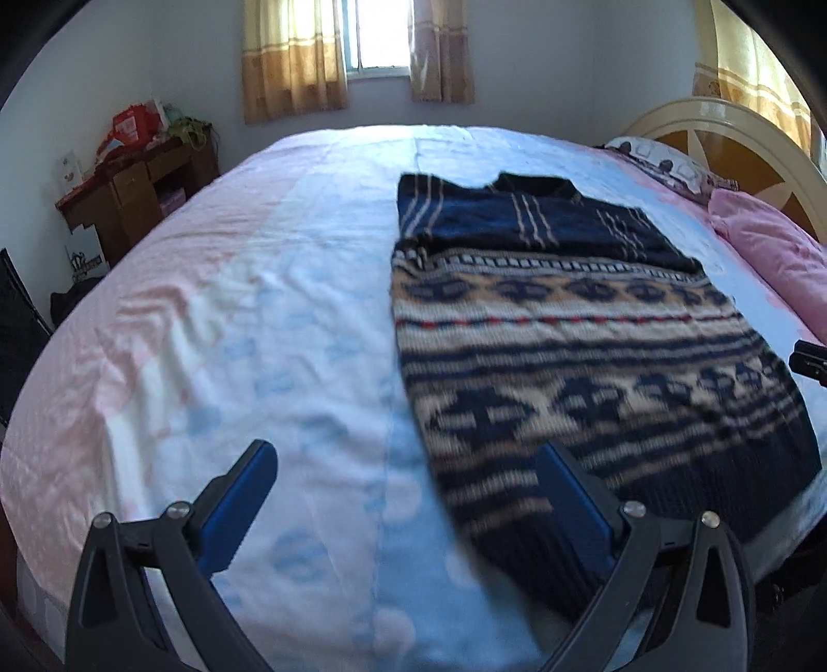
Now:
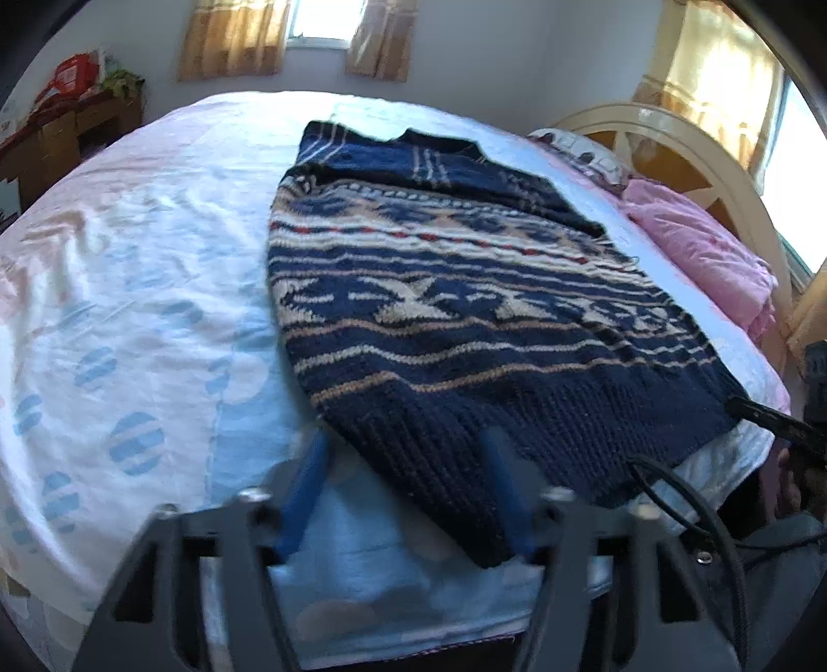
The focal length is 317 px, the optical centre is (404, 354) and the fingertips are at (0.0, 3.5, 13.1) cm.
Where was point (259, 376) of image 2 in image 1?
[414, 498]
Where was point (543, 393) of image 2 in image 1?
[651, 492]
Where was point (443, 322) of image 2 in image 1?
[573, 434]
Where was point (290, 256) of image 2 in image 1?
[423, 363]
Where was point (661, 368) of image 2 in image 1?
[754, 441]
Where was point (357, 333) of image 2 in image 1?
[500, 462]
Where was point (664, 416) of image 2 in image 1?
[751, 494]
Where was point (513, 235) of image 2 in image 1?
[624, 301]
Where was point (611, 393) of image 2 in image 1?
[707, 480]
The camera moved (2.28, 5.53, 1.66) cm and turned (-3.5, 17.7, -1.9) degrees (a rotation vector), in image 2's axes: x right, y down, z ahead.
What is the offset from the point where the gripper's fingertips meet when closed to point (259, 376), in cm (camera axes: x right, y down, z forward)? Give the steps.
Same point in image 1: (414, 498)
Lens distortion: too large to triangulate
Estimated depth ~ 13.9 cm
Right of the camera ~ -6.9 cm
Down from the camera ~ 1.1 cm
From the fingertips = (right, down, depth) - fingertips = (-6.9, 1.1, 13.9) - (0.0, 3.5, 13.1) = (-6.9, -2.4, 0.8) cm
Between the fingers? no
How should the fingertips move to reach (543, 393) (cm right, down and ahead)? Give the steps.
Same point in image 1: (651, 492)
Lens distortion: too large to triangulate
Estimated depth ~ 14.9 cm
Right of the camera ~ 7.1 cm
Down from the camera ~ 2.0 cm
From the fingertips = (right, down, depth) - fingertips = (7.1, 2.0, 14.9) - (0.0, 3.5, 13.1) = (7.1, -1.5, 1.8) cm
Between the fingers? no
